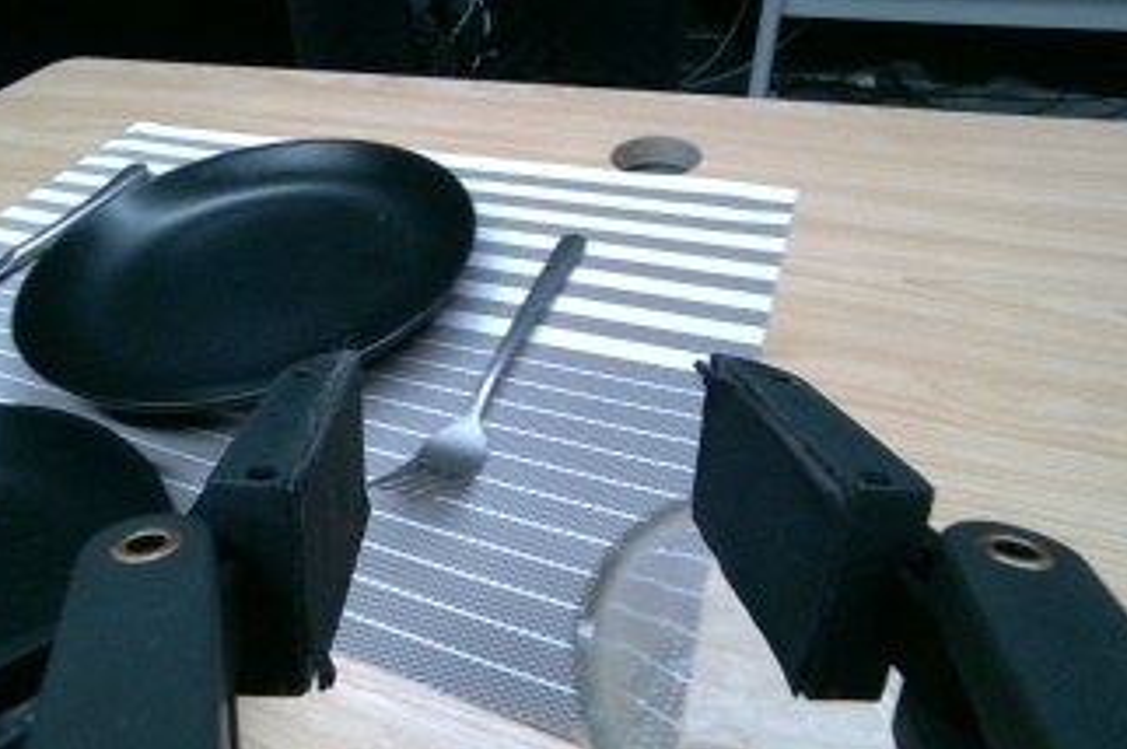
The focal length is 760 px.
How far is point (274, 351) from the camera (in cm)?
32.2
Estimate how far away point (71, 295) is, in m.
0.356
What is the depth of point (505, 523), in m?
0.256
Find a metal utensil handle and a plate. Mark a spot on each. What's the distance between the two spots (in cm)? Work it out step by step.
Metal utensil handle: pixel (568, 253), depth ≈ 35.8 cm
Plate: pixel (274, 257), depth ≈ 37.7 cm
Difference across the image ≈ 14.3 cm
Depth difference = 37.7 - 35.8 = 1.9 cm
Distance = √(difference across the image² + depth difference²) = √(14.3² + 1.9²) = 14.4 cm
